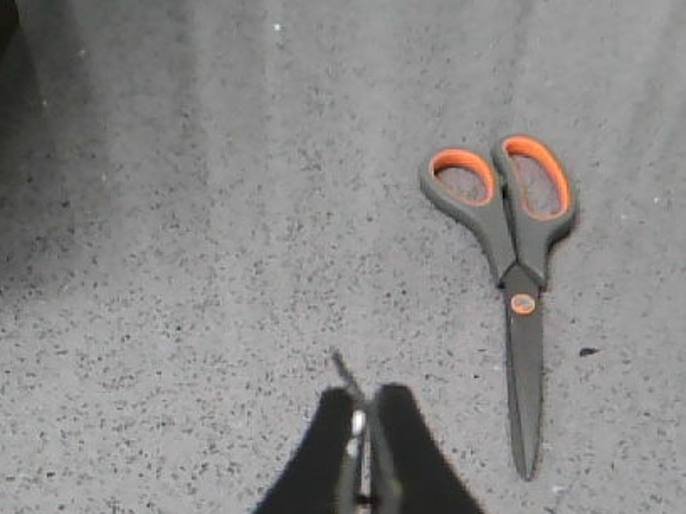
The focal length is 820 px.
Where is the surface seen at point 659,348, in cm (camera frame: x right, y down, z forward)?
(13.6, 3.9, 35.2)

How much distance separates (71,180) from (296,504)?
352 mm

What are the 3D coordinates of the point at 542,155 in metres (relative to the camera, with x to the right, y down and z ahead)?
(0.104, -0.053, 0.424)

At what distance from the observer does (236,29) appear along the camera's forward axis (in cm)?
50.7

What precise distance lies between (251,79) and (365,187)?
109 mm

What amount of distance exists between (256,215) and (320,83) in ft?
0.373

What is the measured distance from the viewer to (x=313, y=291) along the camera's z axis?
367 millimetres

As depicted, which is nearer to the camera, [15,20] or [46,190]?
[46,190]

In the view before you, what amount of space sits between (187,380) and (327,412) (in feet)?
0.774

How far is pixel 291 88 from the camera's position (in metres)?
0.469

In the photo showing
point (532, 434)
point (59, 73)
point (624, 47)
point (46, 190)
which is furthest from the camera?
point (624, 47)

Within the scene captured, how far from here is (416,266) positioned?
38.0 centimetres

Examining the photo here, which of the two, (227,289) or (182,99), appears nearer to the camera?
(227,289)

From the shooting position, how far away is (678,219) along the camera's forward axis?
0.406 meters

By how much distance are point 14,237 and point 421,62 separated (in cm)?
24.9

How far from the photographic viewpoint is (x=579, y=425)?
32.6cm

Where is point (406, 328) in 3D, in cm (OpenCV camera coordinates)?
(2.7, 3.1, 35.6)

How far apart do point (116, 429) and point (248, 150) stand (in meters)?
0.168

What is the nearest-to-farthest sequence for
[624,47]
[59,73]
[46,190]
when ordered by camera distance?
1. [46,190]
2. [59,73]
3. [624,47]

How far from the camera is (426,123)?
1.479ft

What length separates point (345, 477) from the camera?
0.091 m

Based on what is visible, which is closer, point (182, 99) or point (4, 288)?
point (4, 288)

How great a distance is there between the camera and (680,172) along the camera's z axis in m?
0.431
